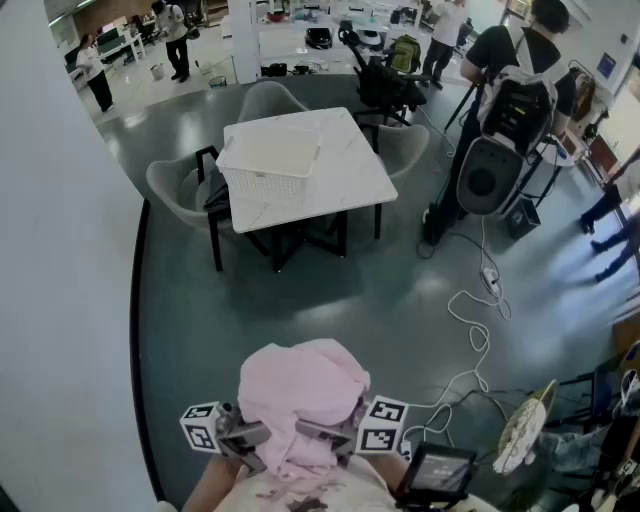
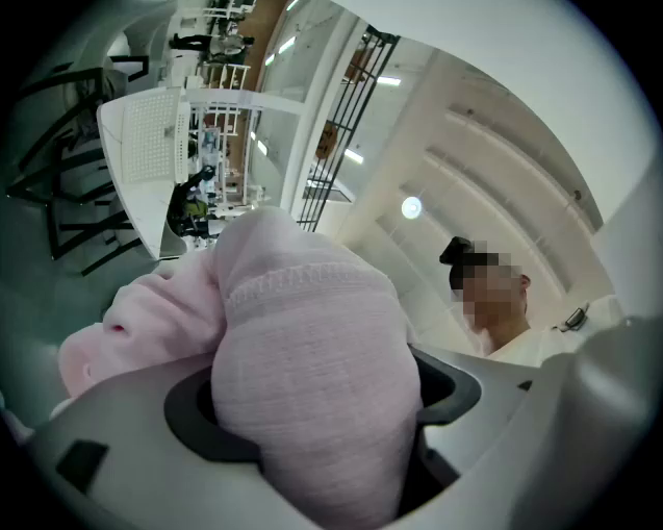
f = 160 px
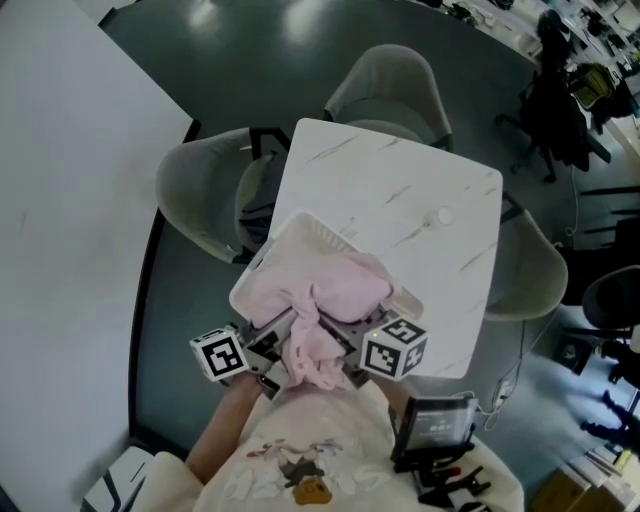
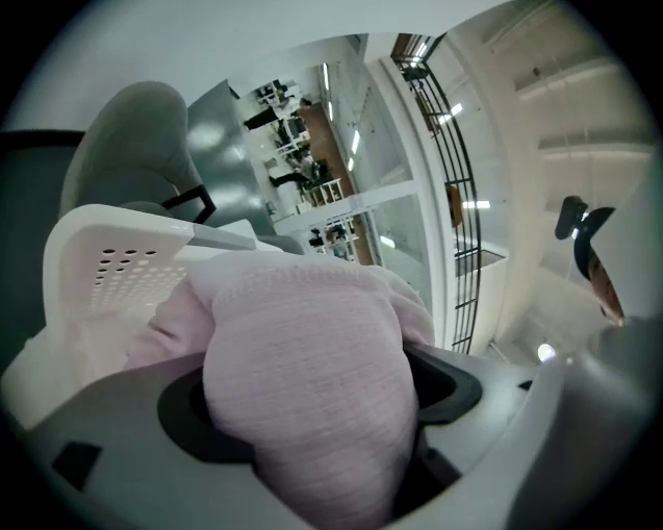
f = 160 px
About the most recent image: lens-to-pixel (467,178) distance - 6.9 ft
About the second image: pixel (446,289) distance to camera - 14.0 ft
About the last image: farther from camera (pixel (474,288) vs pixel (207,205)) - Pixel (474,288)
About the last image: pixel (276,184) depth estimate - 12.0 ft
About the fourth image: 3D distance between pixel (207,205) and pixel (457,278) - 13.4 ft
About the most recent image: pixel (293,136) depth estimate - 14.2 ft
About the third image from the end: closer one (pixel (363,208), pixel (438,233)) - Pixel (438,233)
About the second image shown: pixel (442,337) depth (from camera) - 14.5 ft
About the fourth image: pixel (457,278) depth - 9.5 ft
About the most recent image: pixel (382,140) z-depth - 9.5 ft
